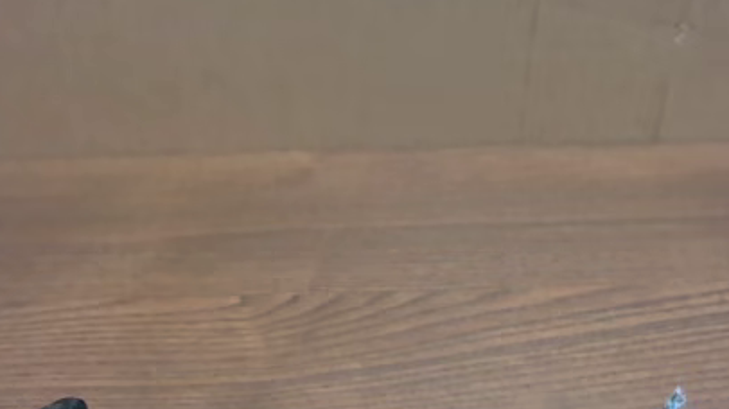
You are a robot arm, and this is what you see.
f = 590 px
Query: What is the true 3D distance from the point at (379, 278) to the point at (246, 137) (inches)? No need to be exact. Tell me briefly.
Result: Around 11 inches, point to point.
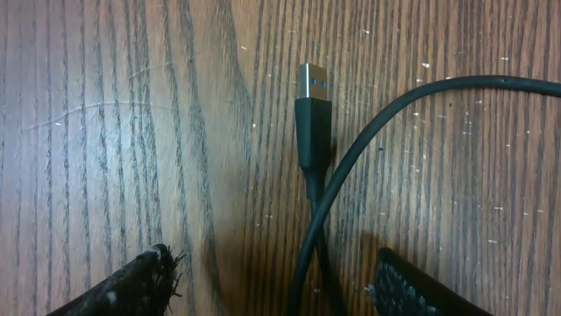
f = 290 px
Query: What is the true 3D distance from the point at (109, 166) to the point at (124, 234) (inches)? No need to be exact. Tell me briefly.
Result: Around 1 inch, point to point.
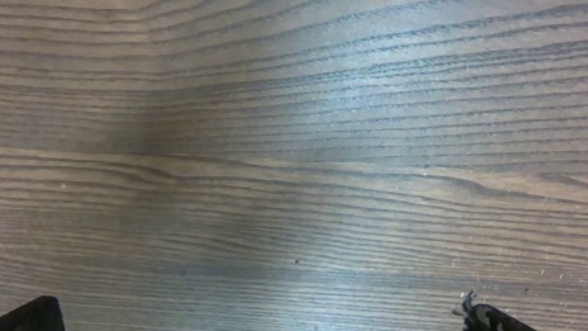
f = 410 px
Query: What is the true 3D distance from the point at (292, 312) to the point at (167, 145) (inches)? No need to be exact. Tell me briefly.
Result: Around 6 inches, point to point.
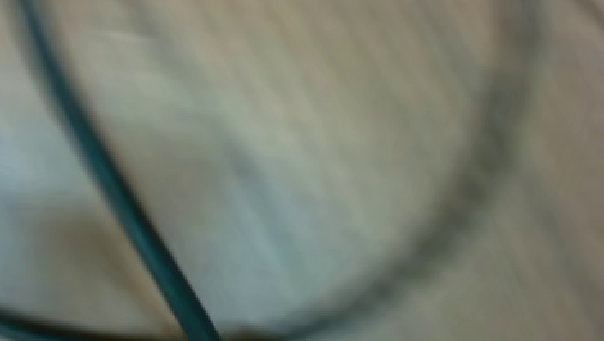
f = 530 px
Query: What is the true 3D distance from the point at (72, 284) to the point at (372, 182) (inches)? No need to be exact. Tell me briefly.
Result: Around 3 inches, point to point.
